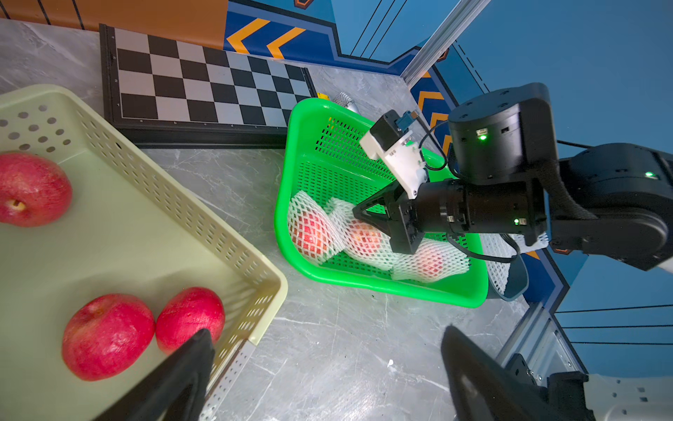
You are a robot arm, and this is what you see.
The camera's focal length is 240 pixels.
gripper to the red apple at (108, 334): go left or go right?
left
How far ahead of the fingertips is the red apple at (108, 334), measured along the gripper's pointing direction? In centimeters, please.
approx. 6.4 cm
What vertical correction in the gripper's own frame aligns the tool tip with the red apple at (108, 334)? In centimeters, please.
down: 8.5 cm
